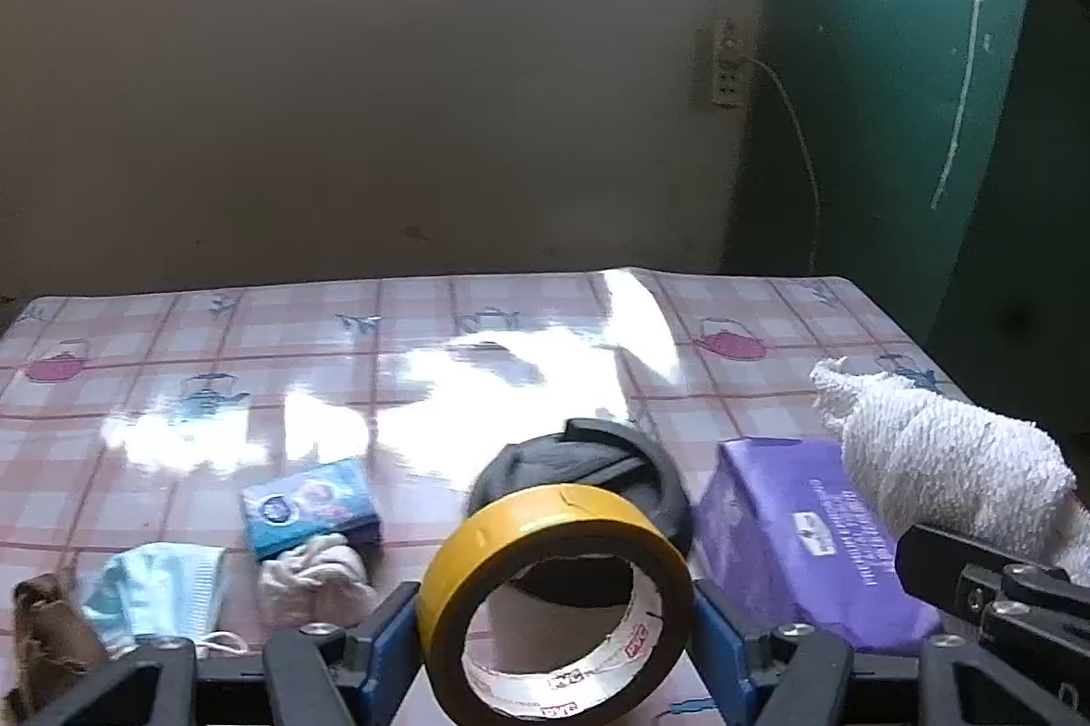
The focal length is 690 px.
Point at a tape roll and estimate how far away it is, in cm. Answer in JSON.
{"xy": [537, 525], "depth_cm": 11.8}
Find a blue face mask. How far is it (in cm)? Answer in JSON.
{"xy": [156, 586], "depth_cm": 29.1}
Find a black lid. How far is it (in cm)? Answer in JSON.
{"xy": [604, 453], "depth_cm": 25.9}
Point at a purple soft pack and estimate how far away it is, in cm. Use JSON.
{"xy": [789, 537], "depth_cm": 29.6}
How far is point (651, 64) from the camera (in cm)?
105.4
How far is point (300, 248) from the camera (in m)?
1.09
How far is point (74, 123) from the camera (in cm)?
81.8
